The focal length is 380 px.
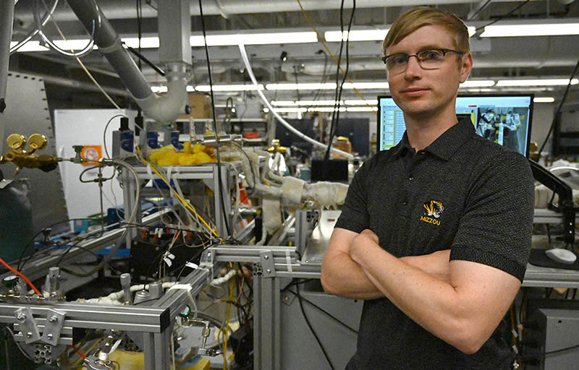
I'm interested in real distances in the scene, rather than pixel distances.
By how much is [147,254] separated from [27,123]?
69.8 inches

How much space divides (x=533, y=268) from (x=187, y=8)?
1986 millimetres

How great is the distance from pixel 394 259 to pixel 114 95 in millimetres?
8776

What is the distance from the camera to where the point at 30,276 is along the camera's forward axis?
1.37 meters

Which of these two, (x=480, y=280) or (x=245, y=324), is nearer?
(x=480, y=280)

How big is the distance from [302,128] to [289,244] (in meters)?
3.19

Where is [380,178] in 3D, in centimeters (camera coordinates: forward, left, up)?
(101, -24, 2)

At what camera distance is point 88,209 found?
516cm

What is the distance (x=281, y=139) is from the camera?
5.71m

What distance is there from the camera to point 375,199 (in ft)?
3.29

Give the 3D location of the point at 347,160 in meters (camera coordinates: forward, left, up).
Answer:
(2.46, -0.38, 0.16)

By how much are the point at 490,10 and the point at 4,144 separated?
4.83m

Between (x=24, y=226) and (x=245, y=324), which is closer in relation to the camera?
(x=24, y=226)

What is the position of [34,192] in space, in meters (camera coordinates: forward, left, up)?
(2.42, 1.61, -0.05)

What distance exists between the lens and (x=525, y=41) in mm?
5062

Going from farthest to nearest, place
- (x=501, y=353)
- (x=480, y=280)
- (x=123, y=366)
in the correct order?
1. (x=123, y=366)
2. (x=501, y=353)
3. (x=480, y=280)

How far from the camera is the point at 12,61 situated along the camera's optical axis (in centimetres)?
531

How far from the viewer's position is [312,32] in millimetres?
2910

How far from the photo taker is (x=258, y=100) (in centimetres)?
686

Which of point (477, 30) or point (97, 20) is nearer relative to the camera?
point (97, 20)

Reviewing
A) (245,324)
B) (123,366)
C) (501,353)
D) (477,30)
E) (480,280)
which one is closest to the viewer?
(480,280)

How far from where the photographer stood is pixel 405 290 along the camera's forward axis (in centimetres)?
78

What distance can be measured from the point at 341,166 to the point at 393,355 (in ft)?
4.84
